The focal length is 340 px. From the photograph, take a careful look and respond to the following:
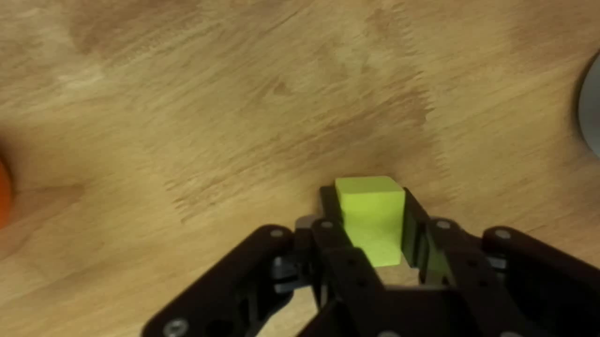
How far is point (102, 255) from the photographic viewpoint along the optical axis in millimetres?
168

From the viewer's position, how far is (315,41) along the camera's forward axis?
6.20 inches

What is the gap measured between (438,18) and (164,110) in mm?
134

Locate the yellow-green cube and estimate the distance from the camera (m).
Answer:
(374,225), 0.149 m

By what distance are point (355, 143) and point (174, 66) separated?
0.299 ft

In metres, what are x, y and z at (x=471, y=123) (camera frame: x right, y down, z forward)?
(0.086, -0.024, 0.174)

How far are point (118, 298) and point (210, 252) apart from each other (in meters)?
0.052

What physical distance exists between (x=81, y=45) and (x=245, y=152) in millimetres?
83

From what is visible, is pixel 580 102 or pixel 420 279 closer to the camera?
pixel 420 279

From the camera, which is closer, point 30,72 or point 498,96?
point 30,72

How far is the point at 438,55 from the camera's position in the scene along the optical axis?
0.541 feet

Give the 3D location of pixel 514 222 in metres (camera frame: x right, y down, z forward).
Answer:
(0.117, 0.028, 0.189)

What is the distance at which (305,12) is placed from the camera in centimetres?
15.4

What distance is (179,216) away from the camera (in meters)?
0.168

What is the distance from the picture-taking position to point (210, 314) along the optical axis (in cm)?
8.4

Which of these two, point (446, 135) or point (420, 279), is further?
point (446, 135)

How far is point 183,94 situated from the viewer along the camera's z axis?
0.156 m

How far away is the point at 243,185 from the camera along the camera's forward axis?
16.8cm
